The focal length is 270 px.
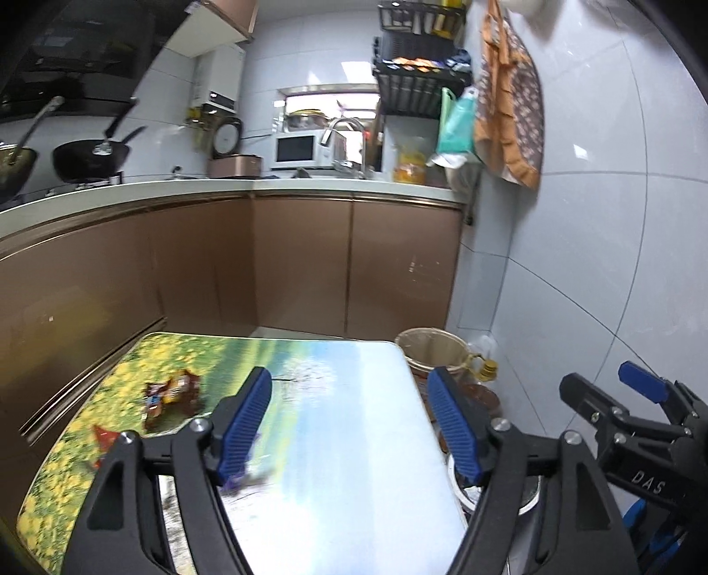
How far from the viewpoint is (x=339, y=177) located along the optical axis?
1.48 meters

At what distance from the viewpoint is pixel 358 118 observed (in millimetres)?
1431

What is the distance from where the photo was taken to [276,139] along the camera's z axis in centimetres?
147.9

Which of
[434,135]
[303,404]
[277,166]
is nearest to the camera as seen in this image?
[303,404]

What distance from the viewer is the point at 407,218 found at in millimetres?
1044

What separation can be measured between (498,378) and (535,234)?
50.2 centimetres

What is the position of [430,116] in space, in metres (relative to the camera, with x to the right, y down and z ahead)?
(0.470, -1.064, 1.293)

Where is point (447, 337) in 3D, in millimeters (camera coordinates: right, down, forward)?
(367, 150, 977)

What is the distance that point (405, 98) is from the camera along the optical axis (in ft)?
3.58

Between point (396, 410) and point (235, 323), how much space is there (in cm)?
91.9

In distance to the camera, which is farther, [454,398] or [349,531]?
[349,531]

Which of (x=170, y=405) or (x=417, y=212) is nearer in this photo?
(x=170, y=405)

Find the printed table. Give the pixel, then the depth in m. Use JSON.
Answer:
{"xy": [336, 442], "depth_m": 0.322}

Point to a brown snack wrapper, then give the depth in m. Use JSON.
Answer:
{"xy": [170, 393], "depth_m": 0.305}

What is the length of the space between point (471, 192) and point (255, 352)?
0.85 m

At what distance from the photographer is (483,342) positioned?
3.018 feet

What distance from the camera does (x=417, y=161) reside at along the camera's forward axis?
1.37 meters

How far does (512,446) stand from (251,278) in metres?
1.26

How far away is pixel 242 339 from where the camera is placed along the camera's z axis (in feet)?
1.77

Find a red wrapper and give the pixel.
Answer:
(103, 437)
